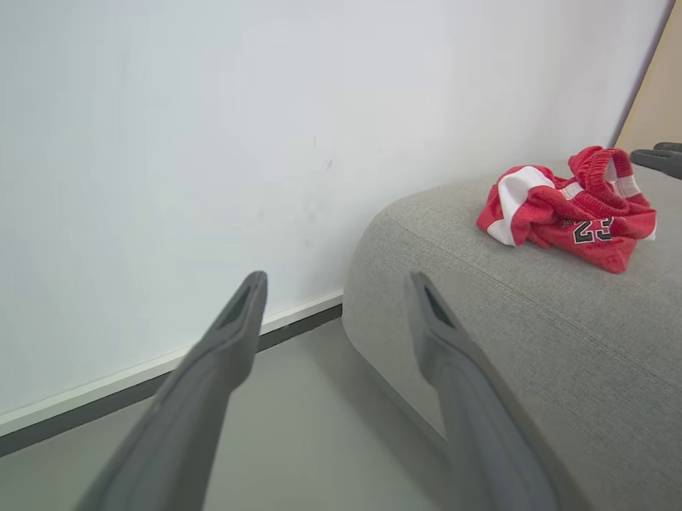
Operator: Quick one: depth of the point at (570, 210) in millimetres?
Robot: Around 347 mm.
Operator: Need depth of the spot at pixel (175, 296) from the camera. (Unit: millimetres)
Robot: Roughly 491 mm from the viewpoint.
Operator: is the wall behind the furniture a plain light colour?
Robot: yes, the wall is plain and whitish.
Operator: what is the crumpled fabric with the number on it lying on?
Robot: on the couch
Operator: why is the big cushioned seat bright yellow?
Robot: it's not yellow, it's grey
Operator: How far is the spot at pixel (288, 37) from the point at (570, 210) in millimetres?
Robot: ~383 mm
